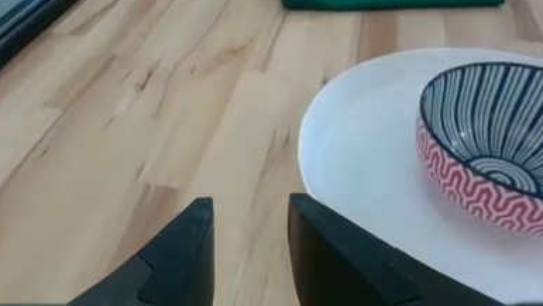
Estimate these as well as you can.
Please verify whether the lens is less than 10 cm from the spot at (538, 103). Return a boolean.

false

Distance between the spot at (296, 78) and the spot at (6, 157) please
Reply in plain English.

About 24.7 cm, straight-line.

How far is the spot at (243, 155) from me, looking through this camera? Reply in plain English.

Estimated at 33.4 cm.

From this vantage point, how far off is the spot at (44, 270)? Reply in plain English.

Approximately 25.4 cm.

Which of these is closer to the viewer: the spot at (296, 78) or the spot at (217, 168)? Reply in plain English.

The spot at (217, 168), I think.

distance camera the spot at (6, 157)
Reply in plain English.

31.8 cm, roughly.

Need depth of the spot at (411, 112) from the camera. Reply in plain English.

It's roughly 37.4 cm from the lens.

